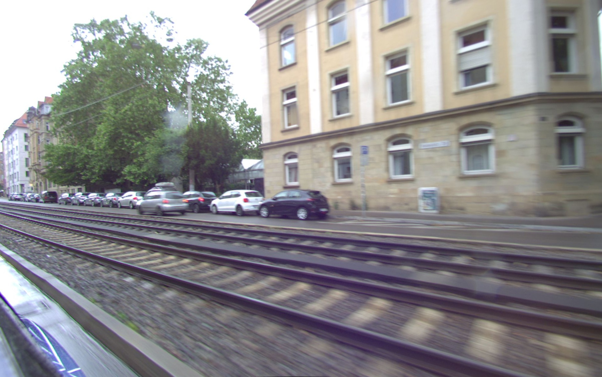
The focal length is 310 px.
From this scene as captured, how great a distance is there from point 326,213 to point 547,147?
9310 mm

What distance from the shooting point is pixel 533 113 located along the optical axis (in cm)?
1247

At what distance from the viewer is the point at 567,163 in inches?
519

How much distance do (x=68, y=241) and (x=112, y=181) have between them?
36.7m

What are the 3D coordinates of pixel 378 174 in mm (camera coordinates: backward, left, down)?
(-16918, -4463, -682)

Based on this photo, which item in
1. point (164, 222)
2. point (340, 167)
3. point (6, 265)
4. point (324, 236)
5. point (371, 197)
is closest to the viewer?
point (6, 265)

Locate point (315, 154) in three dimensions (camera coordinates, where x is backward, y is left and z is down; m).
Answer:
(-19.69, -1.23, -1.99)

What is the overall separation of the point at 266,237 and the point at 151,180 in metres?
26.8

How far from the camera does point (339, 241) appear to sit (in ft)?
30.0

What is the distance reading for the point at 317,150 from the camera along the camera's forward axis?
19548 mm

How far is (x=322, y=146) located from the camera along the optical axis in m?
19.3

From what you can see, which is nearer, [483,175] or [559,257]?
[559,257]

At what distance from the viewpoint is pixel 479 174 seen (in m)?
14.0

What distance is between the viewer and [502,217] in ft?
43.2

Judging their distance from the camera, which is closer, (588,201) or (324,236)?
(324,236)

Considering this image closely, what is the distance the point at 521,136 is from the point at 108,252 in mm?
15604

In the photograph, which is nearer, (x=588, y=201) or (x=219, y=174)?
(x=588, y=201)

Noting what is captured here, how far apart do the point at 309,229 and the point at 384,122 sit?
782 centimetres

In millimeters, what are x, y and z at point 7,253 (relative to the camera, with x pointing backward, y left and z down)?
(-8494, 7852, 1744)

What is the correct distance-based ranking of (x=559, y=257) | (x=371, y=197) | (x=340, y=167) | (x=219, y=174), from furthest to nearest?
(x=219, y=174), (x=340, y=167), (x=371, y=197), (x=559, y=257)

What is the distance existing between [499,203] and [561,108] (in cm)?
427

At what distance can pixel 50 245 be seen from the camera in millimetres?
10676

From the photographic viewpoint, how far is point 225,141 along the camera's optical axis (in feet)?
87.5
